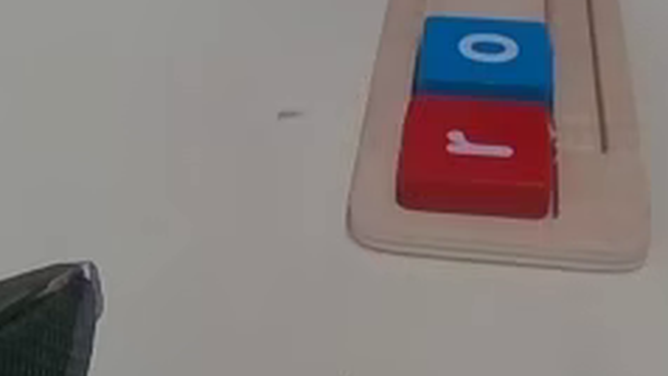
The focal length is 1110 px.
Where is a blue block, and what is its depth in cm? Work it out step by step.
Position in the image: (472, 57)
Endpoints: (421, 53), (552, 64)
Apparent size = sqrt((552 - 421)^2 + (64 - 53)^2) = 131 px
Real size ≈ 3.1 cm
Depth = focal length * real size / apparent size = 1110 * 3.1 / 131 = 26.3 cm
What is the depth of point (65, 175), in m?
0.241
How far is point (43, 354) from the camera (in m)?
0.091
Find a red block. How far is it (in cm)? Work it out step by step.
Position in the image: (472, 155)
Endpoints: (402, 152), (553, 163)
Apparent size = sqrt((553 - 402)^2 + (163 - 152)^2) = 151 px
Real size ≈ 3.2 cm
Depth = focal length * real size / apparent size = 1110 * 3.2 / 151 = 23.5 cm
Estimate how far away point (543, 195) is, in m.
0.227
